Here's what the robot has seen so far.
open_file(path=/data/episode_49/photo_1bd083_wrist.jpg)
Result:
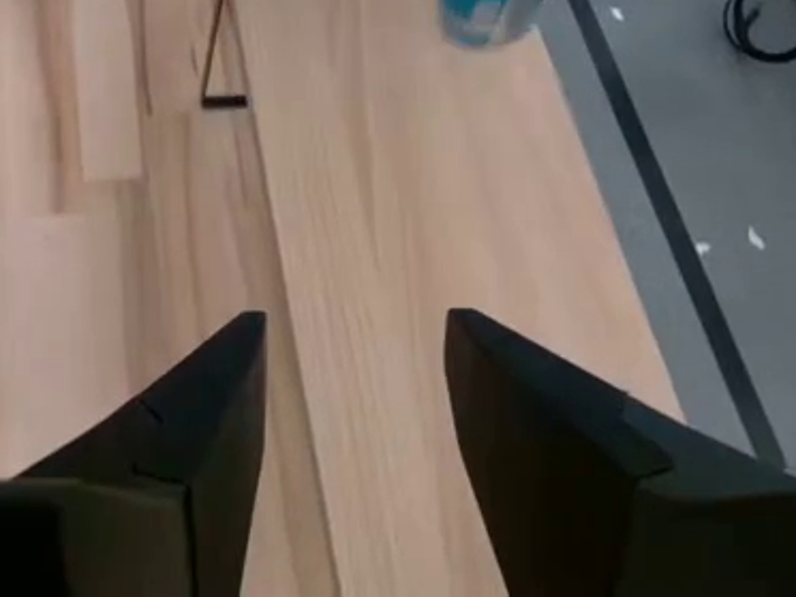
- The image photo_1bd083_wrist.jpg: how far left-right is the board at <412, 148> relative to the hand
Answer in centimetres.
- 5.1 cm right
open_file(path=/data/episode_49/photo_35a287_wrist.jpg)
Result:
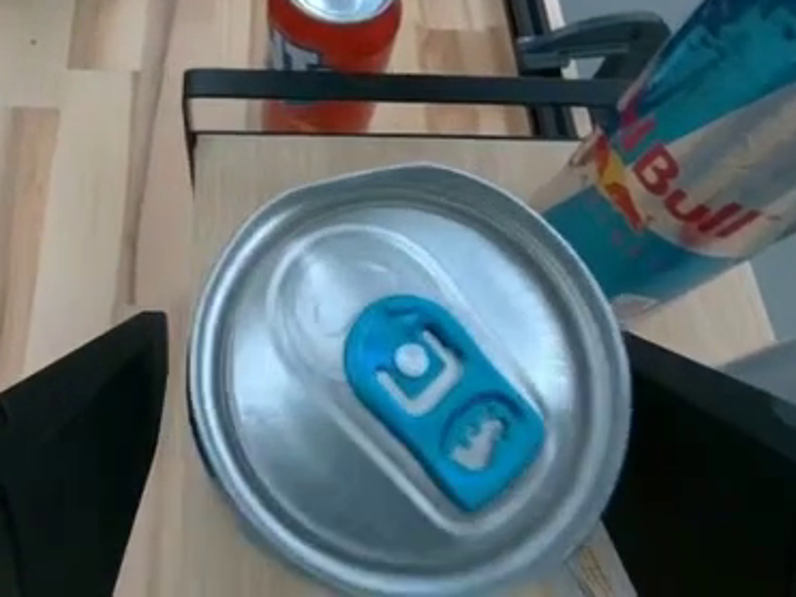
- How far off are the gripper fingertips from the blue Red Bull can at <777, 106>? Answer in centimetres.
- 9.1 cm
